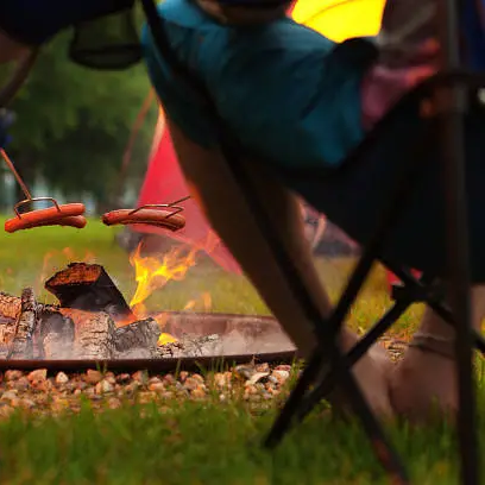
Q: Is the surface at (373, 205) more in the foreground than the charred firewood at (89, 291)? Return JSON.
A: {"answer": true}
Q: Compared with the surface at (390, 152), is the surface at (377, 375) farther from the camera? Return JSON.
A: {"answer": true}
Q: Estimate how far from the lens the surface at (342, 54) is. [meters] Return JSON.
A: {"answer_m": 1.5}
